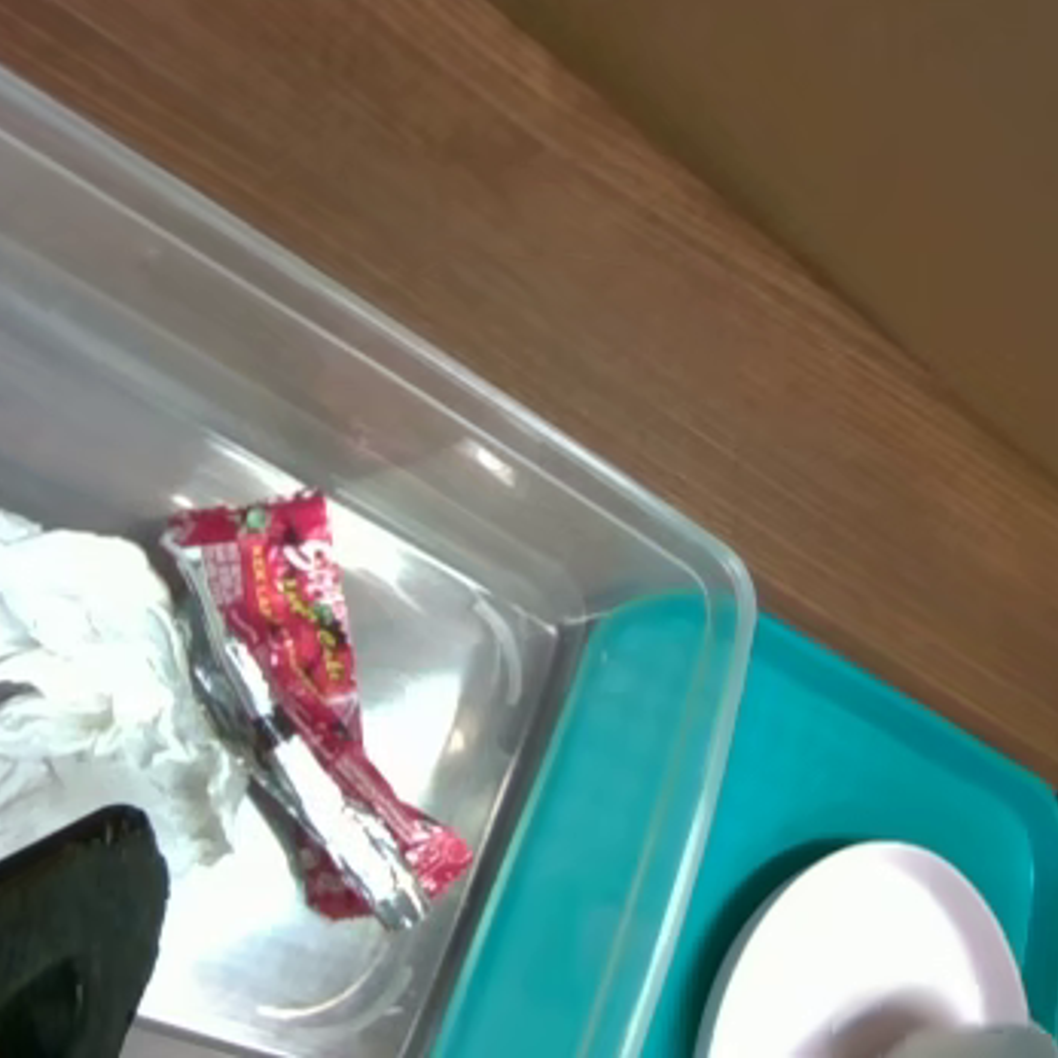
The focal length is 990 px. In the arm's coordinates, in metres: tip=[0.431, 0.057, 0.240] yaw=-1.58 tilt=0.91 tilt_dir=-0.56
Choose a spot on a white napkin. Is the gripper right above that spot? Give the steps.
White napkin: pixel (44, 617)
Where the gripper would land: (183, 814)
Gap right in the image ≈ -0.042 m
Gap up in the image ≈ 0.052 m
Image right, in the arm's axes = (cos(yaw), sin(yaw)) = (cos(-1.58), sin(-1.58)) = (-0.009, -1.000)
Image up, in the arm's axes = (-sin(yaw), cos(yaw)) = (1.000, -0.009)
Move = gap right × image right + gap up × image up = -0.042 × (-0.009, -1.000) + 0.052 × (1.000, -0.009) = (0.052, 0.042) m
Goal = tip + move = (0.431, 0.057) + (0.052, 0.042) = (0.483, 0.099) m
Length of the move = √(0.052² + 0.042²) = 0.067 m
Lined up (within 0.02 m)? 0.067 ≥ 0.02, so no
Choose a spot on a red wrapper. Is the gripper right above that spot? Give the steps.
Red wrapper: pixel (260, 541)
Where the gripper would land: (183, 814)
Gap right in the image ≈ 0.009 m
Gap up in the image ≈ 0.078 m
Image right, in the arm's axes = (cos(yaw), sin(yaw)) = (cos(-1.58), sin(-1.58)) = (-0.009, -1.000)
Image up, in the arm's axes = (-sin(yaw), cos(yaw)) = (1.000, -0.009)
Move = gap right × image right + gap up × image up = 0.009 × (-0.009, -1.000) + 0.078 × (1.000, -0.009) = (0.078, -0.010) m
Goal = tip + move = (0.431, 0.057) + (0.078, -0.010) = (0.509, 0.047) m
Length of the move = √(0.078² + (-0.010)²) = 0.079 m
Lined up (within 0.02 m)? 0.079 ≥ 0.02, so no
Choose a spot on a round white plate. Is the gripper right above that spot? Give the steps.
Round white plate: pixel (870, 961)
Where the gripper would land: (183, 814)
Gap right in the image ≈ 0.281 m
Gap up in the image ≈ -0.061 m
Image right, in the arm's axes = (cos(yaw), sin(yaw)) = (cos(-1.58), sin(-1.58)) = (-0.009, -1.000)
Image up, in the arm's axes = (-sin(yaw), cos(yaw)) = (1.000, -0.009)
Move = gap right × image right + gap up × image up = 0.281 × (-0.009, -1.000) + (-0.061) × (1.000, -0.009) = (-0.064, -0.280) m
Goal = tip + move = (0.431, 0.057) + (-0.064, -0.280) = (0.367, -0.223) m
Length of the move = √((-0.064)² + (-0.280)²) = 0.287 m
Lined up (within 0.02 m)? 0.287 ≥ 0.02, so no
